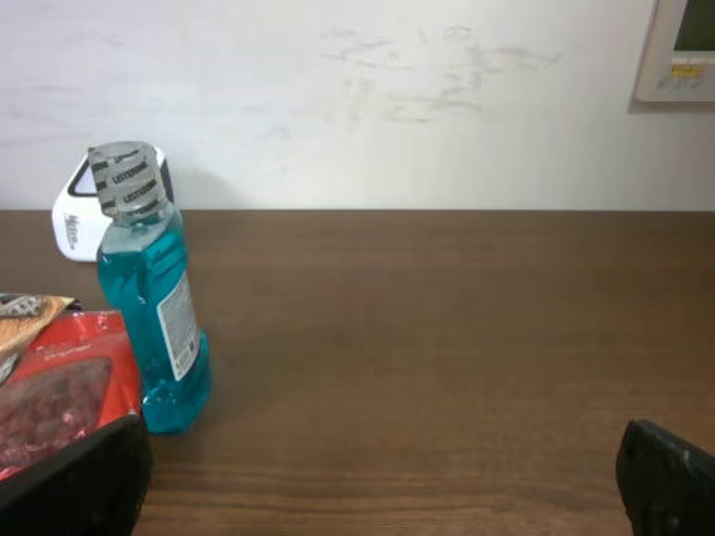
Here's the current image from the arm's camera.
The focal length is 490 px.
Depth-wise, along the approach, the red snack packet lies in front of the fingers by 15.6 centimetres.
The lateral offset of the red snack packet from the gripper fingertips is 18.8 centimetres to the left.
